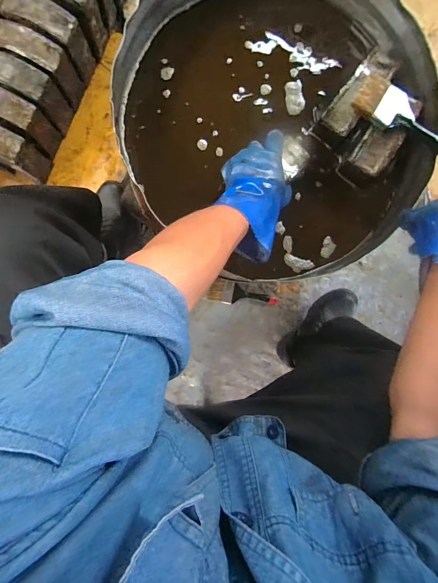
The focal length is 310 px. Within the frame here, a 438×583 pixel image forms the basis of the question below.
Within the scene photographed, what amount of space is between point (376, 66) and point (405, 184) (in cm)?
22.4

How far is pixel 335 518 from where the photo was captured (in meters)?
0.275

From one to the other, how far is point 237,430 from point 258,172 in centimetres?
39.4

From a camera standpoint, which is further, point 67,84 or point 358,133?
point 67,84

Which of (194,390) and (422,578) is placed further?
(194,390)

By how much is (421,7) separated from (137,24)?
1088mm

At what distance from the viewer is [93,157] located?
908 mm

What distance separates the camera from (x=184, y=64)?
0.591 meters

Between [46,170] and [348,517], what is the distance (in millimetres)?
1004

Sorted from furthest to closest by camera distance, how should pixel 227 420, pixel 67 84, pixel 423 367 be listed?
pixel 67 84
pixel 227 420
pixel 423 367

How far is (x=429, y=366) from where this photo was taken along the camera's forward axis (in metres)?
0.335

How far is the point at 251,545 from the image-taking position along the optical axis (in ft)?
0.716

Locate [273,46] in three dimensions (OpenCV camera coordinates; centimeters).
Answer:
(10.9, -48.7, 60.7)

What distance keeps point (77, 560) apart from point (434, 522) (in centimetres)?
28.6

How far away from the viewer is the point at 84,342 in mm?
192

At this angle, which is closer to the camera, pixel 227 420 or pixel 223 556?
pixel 223 556

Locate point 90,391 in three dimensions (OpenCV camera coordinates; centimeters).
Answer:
(-7.2, 5.6, 17.1)

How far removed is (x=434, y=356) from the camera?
1.101 ft

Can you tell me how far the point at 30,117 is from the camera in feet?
2.343

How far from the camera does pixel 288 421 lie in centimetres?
46.2

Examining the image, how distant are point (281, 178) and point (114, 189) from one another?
52.6cm

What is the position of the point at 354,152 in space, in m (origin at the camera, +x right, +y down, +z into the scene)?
(0.252, -0.258, 0.568)

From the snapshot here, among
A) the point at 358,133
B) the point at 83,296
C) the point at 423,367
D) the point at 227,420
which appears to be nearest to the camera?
the point at 83,296
